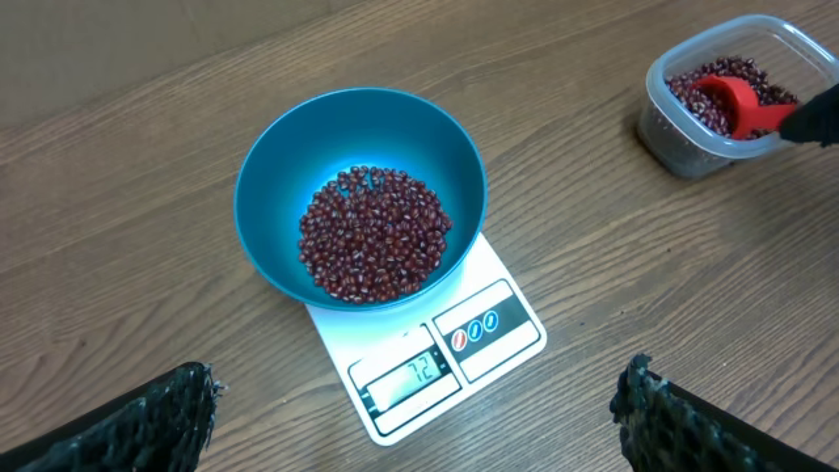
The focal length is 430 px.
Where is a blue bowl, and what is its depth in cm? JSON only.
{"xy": [359, 126], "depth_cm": 33.8}
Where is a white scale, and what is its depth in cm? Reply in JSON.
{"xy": [424, 352], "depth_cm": 32.0}
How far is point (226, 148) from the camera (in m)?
0.42
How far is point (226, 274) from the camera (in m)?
0.37
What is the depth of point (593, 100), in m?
0.44
